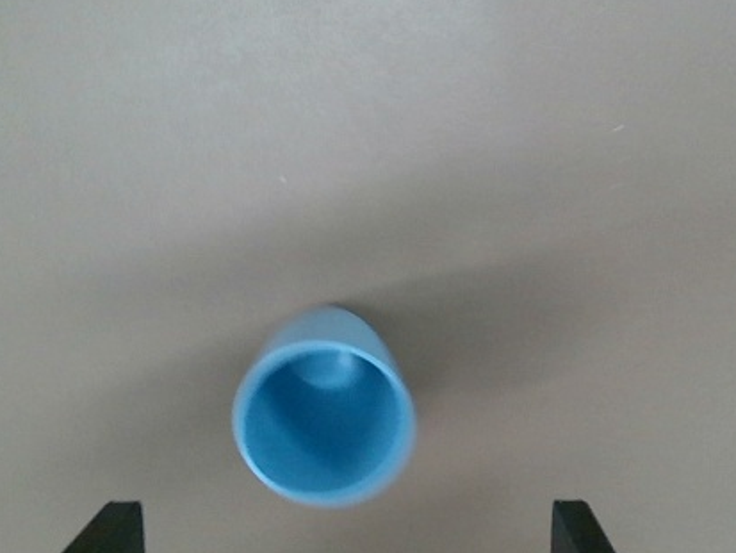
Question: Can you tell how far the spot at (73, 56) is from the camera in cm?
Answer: 37

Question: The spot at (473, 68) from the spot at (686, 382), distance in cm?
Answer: 24

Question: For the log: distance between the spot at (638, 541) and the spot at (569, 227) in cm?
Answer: 22

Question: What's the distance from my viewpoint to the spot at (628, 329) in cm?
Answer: 43

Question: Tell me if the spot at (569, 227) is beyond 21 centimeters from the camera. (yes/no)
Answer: yes

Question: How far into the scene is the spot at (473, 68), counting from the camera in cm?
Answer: 38

